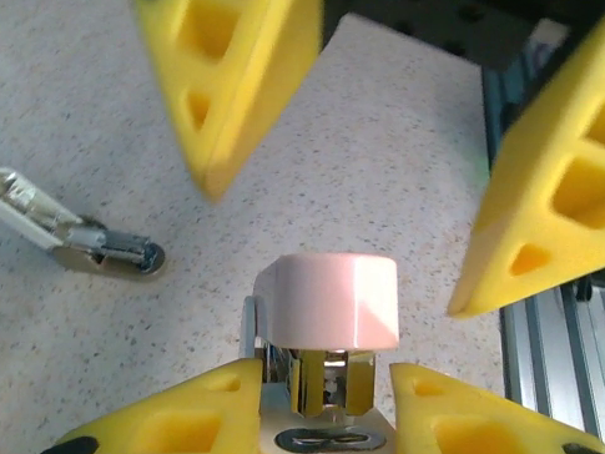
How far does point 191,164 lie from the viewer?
0.089 metres

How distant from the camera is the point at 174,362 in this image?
0.947 feet

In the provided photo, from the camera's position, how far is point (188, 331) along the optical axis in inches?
11.86

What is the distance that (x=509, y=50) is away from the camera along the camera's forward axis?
12.7 cm

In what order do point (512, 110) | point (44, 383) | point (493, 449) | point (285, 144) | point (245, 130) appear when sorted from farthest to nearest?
point (512, 110), point (285, 144), point (44, 383), point (245, 130), point (493, 449)

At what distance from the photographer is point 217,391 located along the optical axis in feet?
0.261

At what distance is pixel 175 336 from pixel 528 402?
221 millimetres

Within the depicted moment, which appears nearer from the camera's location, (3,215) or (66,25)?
(3,215)

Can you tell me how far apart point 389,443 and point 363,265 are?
0.097 feet

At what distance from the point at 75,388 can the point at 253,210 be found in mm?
162

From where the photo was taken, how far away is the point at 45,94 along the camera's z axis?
413 mm

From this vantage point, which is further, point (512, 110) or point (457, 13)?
point (512, 110)

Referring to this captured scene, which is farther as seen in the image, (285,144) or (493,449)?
(285,144)

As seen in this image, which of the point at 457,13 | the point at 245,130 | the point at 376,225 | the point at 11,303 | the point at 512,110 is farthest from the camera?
the point at 512,110

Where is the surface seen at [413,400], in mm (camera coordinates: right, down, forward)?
(17, 26, 74)

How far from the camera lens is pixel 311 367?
0.079m

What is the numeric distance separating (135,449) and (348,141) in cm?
37.5

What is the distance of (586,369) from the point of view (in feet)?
1.027

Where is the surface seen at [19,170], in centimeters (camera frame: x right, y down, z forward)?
(-20.8, -4.2, 36.1)

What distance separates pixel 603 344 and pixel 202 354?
0.878 feet

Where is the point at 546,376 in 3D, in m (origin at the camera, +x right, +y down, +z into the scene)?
(0.158, 0.096, 0.308)

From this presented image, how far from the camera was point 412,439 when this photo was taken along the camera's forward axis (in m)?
0.065

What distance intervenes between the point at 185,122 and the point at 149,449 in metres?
0.053
